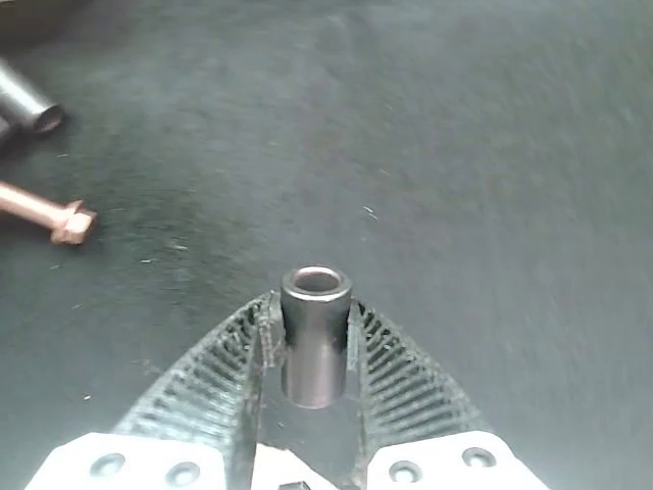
[request] Of the surface at (168, 242) and the surface at (343, 300), which lies nearer to the camera?
[reply] The surface at (343, 300), it seems.
[request] What is the Euclidean distance between the surface at (200, 274) and the surface at (601, 288), in meters?
[reply] roughly 0.202 m
[request] If you measured straight from the surface at (168, 242) to the surface at (589, 305) with a ruler, what would you get, in meters?
[reply] 0.213 m
[request] Give an estimate of the distance between the surface at (343, 300) and the surface at (157, 369). Use meters.
[reply] Around 0.143 m.
[request] Camera distance of the surface at (589, 305), in meters?
[reply] The depth is 0.238 m.
[request] Is the surface at (354, 278) more distant from the camera than 0.09 m? Return a boolean.
[reply] true
